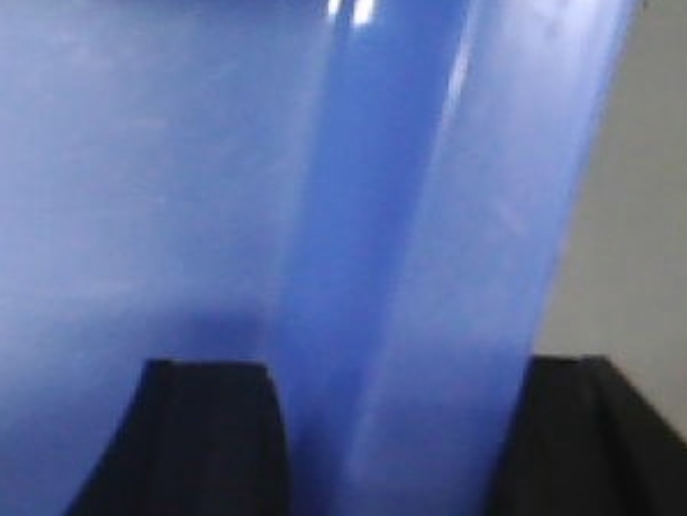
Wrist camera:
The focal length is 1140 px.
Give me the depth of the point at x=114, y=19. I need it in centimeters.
Roughly 14.4 centimeters from the viewpoint.
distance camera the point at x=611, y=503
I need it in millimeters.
Close to 93 millimeters.
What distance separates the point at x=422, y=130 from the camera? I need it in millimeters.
Estimated at 109 millimeters.
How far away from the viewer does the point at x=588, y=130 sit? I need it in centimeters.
The camera is 10.3 centimeters from the point at x=588, y=130.
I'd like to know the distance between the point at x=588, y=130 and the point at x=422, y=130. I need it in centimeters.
Approximately 1.6 centimeters.
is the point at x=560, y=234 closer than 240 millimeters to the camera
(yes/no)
Yes
